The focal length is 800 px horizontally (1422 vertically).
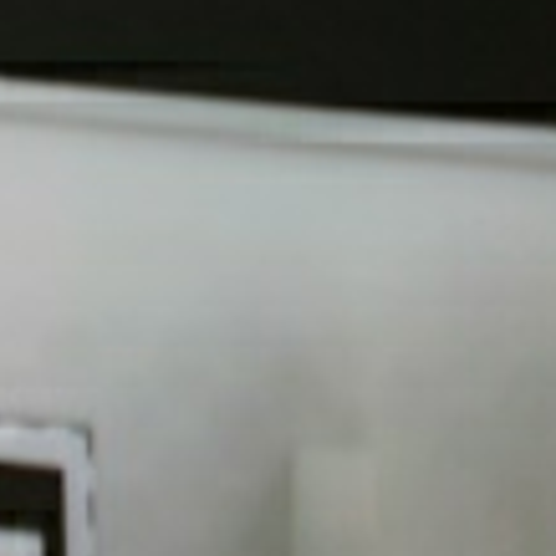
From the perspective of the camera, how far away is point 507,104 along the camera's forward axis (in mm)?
86

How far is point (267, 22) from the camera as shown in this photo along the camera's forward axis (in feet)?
0.279

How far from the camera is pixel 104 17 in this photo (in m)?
0.086

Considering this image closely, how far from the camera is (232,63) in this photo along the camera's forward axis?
0.086 meters
